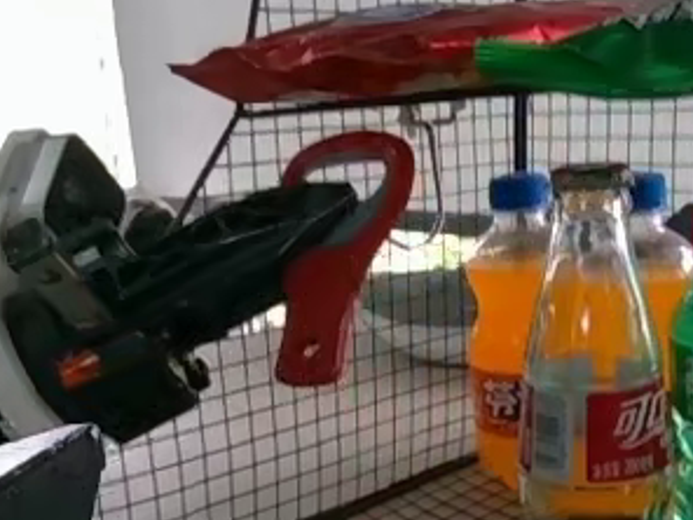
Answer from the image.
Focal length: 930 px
- For this image, determine the depth of point (509, 186).
(A) 45.9 centimetres
(B) 30.6 centimetres
(C) 68.9 centimetres
(D) 20.4 centimetres
- (A)
- Is point (312, 354) at less than 66 centimetres from the camera?
(A) Yes
(B) No
- (A)
- What's the distance from my viewpoint to point (38, 209)?
(A) 26.1 centimetres
(B) 65.9 centimetres
(C) 16.4 centimetres
(D) 41.4 centimetres
- (A)
- I'm wondering how far point (509, 186) is from point (621, 324).
(A) 7.2 centimetres
(B) 15.4 centimetres
- (B)
- Between point (450, 446) and point (195, 282), which is nearer the lens?
(A) point (450, 446)
(B) point (195, 282)
- (B)
